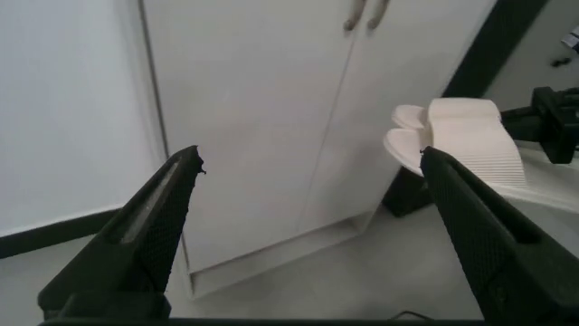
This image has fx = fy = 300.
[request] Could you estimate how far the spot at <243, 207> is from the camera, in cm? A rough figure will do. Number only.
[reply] 37
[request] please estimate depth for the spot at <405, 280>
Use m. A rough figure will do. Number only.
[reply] 0.69
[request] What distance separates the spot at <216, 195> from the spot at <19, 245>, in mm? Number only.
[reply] 437
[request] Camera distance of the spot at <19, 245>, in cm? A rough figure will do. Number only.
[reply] 51
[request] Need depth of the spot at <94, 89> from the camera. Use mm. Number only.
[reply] 405
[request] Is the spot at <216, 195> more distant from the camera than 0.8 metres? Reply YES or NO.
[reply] NO.
